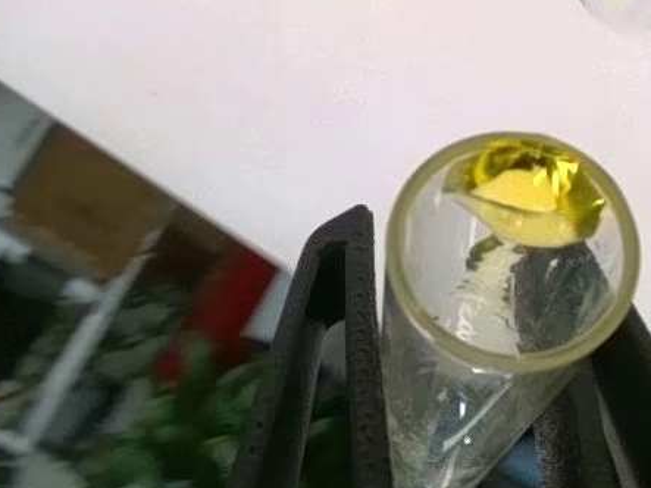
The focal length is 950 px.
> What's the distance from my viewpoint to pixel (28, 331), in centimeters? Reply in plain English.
In this image, the depth of pixel (28, 331) is roughly 280.9 centimeters.
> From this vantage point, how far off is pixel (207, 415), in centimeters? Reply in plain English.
In camera coordinates, pixel (207, 415) has a depth of 228.9 centimeters.
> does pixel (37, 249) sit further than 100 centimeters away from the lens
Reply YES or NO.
YES
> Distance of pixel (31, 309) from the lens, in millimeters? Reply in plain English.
Seen from the camera, pixel (31, 309) lies at a depth of 2810 millimeters.
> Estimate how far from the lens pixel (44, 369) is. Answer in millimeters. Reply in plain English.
Pixel (44, 369) appears at a camera distance of 2876 millimeters.
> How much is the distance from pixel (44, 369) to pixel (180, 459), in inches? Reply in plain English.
Between pixel (44, 369) and pixel (180, 459), the distance is 31.7 inches.
